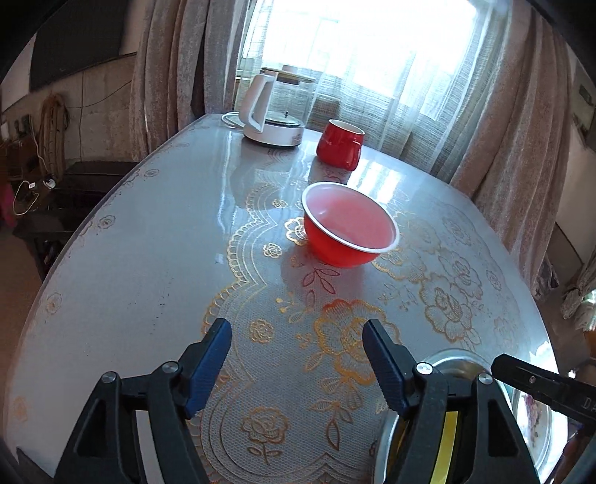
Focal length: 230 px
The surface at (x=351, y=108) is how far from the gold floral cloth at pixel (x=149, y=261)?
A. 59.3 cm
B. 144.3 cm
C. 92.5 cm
C.
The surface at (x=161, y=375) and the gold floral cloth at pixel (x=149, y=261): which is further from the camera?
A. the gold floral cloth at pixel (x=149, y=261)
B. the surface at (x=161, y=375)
A.
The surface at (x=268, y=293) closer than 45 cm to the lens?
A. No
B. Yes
B.
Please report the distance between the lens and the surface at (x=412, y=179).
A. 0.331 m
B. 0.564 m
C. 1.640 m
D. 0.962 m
B.
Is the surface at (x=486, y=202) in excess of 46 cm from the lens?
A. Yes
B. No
A.
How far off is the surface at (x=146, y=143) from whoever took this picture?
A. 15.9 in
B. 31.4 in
B.
